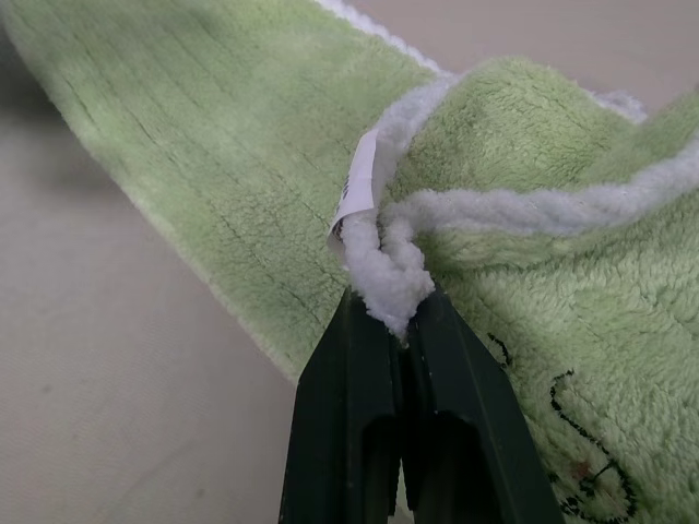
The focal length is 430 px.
Operator: For this photo, is pixel <537, 292> or pixel <283, 21> closer to the camera?
Robot: pixel <537, 292>
Operator: Pixel <686, 301> is how far from the camera?
Robot: ~8.1 cm
Operator: how far is pixel <114, 248> from pixel <283, 21> in real life
Robot: ~11.2 cm
